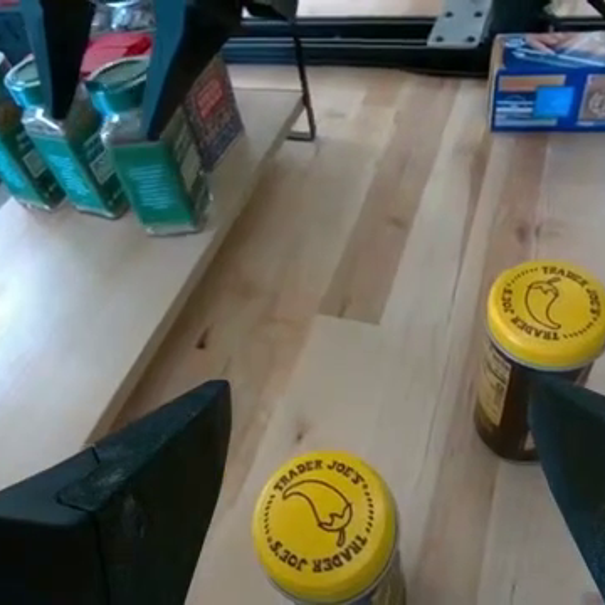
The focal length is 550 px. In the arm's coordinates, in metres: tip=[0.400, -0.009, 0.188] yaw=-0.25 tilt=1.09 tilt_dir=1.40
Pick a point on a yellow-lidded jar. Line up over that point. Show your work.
Yellow-lidded jar: pixel (330, 521)
Spot straight below the gripper: (394, 548)
Gap right in the image ≈ -0.020 m
Gap up in the image ≈ 0.008 m
Image right, in the arm's axes = (cos(yaw), sin(yaw)) = (cos(-0.25), sin(-0.25)) = (0.969, -0.247)
Image up, in the arm's axes = (-sin(yaw), cos(yaw)) = (0.247, 0.969)
Move = gap right * image right + gap up * image up = -0.020 * (0.969, -0.247) + 0.008 * (0.247, 0.969) = (-0.017, 0.013) m
New position = tip + move = (0.400, -0.009) + (-0.017, 0.013) = (0.383, 0.004) m
Length of the move = sqrt((-0.017)^2 + 0.013^2) = 0.021 m
Lined up already (within 0.02 m)? 0.021 >= 0.02, so no
